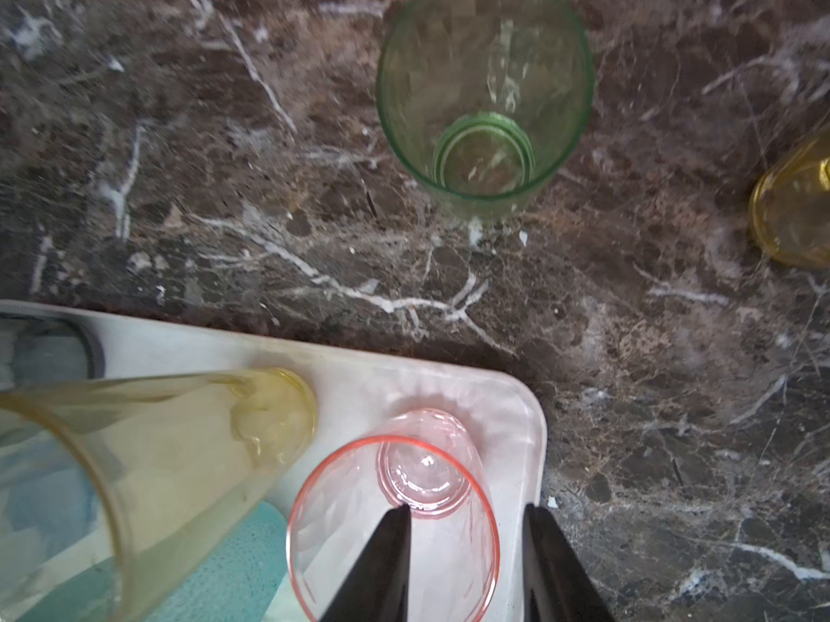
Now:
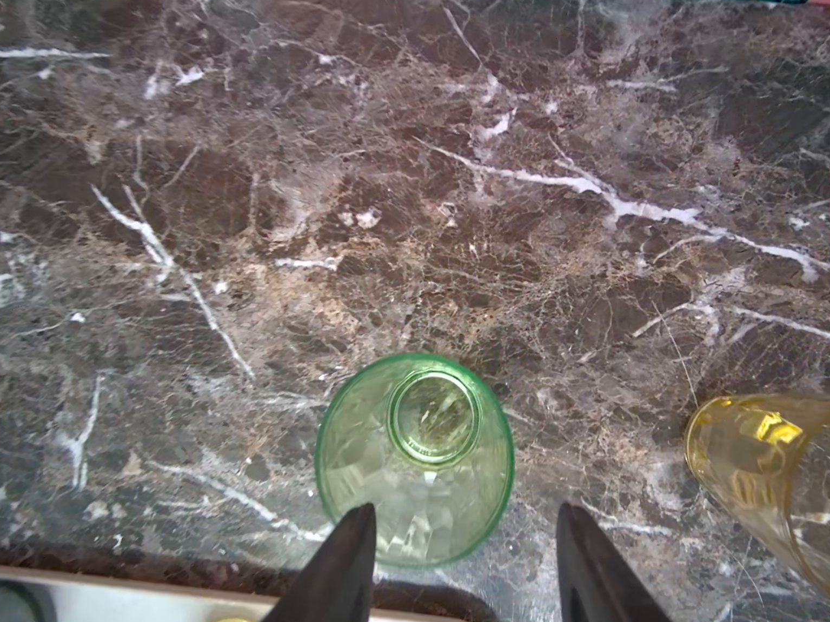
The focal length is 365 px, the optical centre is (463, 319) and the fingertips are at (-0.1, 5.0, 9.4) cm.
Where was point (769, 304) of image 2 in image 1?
out of view
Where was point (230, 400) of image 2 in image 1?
[271, 153]
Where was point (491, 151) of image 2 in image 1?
out of view
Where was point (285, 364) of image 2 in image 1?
[327, 117]
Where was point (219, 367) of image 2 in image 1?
[260, 119]
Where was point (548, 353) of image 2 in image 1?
[606, 110]
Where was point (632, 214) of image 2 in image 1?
out of view
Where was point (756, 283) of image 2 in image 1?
out of view
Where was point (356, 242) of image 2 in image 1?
out of view
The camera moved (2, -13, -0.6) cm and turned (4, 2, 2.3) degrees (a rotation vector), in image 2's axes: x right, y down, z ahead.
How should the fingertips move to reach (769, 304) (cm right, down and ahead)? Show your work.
Match in image 1: out of view, so can't triangulate
Depth by eye ≈ 24.2 cm
Right of the camera = (x - centre x) * depth / focal length = (769 - 463) * 24.2 / 365 = 20.3 cm
Down from the camera = (y - centre y) * depth / focal length = (304 - 319) * 24.2 / 365 = -1.0 cm
Offset = (right, down, depth) - fingertips = (20.3, -1.0, 24.2) - (-0.1, 5.0, 9.4) = (20.4, -6.0, 14.8) cm
Is that point where the fingertips would close? no
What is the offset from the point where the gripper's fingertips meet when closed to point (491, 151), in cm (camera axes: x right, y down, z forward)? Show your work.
Match in image 1: out of view, so can't triangulate
Depth by eye ≈ 25.0 cm
Right of the camera ≈ 1.9 cm
Down from the camera ≈ -10.8 cm
Offset = (right, down, depth) - fingertips = (1.9, -10.8, 25.0) - (-0.1, 5.0, 9.4) = (2.0, -15.8, 15.6) cm
Is that point where the fingertips would close? no
